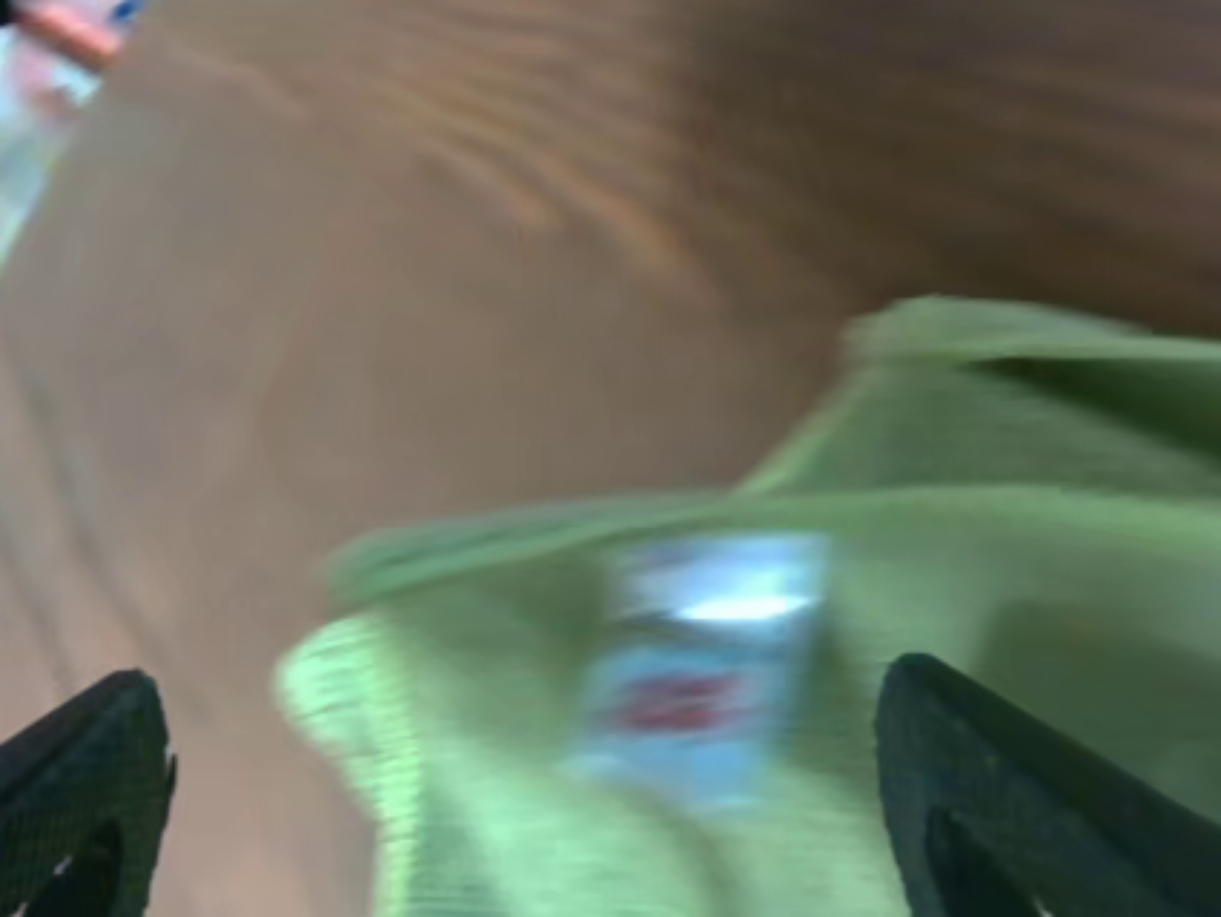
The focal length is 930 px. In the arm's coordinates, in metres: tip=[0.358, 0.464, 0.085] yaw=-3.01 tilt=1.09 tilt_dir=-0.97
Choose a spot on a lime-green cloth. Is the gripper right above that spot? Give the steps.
Lime-green cloth: at (1119, 502)
Spot straight below the gripper: (833, 790)
Offset right in the image ≈ 0.051 m
Offset up in the image ≈ 0.036 m
Image right, in the arm's axes = (cos(yaw), sin(yaw)) = (cos(-3.01), sin(-3.01)) = (-0.991, -0.131)
Image up, in the arm's axes = (-sin(yaw), cos(yaw)) = (0.131, -0.991)
Move = offset right × image right + offset up × image up = 0.051 × (-0.991, -0.131) + 0.036 × (0.131, -0.991) = (-0.046, -0.042) m
New position = tip + move = (0.358, 0.464) + (-0.046, -0.042) = (0.312, 0.422) m
Length of the move = √((-0.046)² + (-0.042)²) = 0.062 m
Lined up (within 0.02 m)? 0.062 ≥ 0.02, so no
